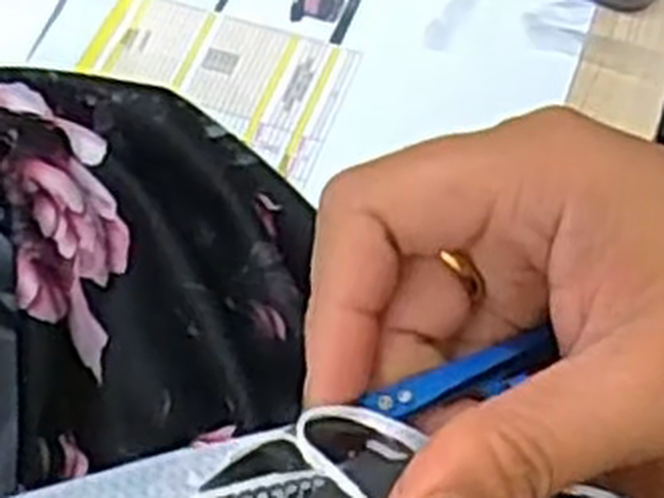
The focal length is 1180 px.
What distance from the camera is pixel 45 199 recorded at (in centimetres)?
41.6

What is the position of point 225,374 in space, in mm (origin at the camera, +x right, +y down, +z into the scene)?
(-35, 41, 389)

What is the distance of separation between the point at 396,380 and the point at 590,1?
314 mm

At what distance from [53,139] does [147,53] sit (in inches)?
3.50

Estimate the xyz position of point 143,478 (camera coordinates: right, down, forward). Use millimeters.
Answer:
(-31, 37, 196)

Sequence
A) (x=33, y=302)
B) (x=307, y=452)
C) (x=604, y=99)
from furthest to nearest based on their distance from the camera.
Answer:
1. (x=604, y=99)
2. (x=33, y=302)
3. (x=307, y=452)

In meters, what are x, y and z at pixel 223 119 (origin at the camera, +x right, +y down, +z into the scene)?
(-0.044, -0.053, 0.479)

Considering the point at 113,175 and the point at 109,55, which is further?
the point at 109,55

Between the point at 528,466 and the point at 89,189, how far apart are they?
10.37 inches

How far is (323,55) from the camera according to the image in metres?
0.491

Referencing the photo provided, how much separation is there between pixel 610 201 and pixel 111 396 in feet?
0.794

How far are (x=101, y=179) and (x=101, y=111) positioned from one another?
3.7 centimetres

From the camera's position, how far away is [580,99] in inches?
18.95

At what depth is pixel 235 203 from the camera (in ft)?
1.410

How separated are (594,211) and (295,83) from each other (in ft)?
0.958

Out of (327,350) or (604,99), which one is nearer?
(327,350)

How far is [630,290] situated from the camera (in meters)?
0.210

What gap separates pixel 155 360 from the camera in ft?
1.334

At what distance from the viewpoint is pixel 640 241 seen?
8.22 inches

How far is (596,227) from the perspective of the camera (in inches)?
8.24

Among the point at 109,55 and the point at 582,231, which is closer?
the point at 582,231

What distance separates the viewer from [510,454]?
197 millimetres

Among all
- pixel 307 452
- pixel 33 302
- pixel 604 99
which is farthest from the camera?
pixel 604 99
